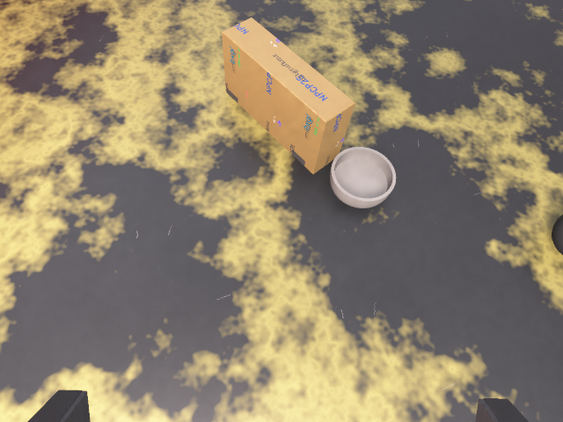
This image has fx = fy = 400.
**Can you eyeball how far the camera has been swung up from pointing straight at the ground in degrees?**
roughly 29 deg

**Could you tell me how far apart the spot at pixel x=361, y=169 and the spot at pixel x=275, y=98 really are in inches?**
roughly 3.7 inches

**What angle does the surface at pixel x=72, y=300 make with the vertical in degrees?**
roughly 90 deg

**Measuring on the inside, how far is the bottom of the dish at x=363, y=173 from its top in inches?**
roughly 0.5 inches

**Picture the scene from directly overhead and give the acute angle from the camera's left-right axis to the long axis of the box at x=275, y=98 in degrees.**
roughly 48 deg

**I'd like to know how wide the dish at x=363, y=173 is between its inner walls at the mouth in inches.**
roughly 1.9 inches

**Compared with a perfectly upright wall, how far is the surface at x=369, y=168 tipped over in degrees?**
roughly 90 deg

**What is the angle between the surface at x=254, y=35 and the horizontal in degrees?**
roughly 0 deg

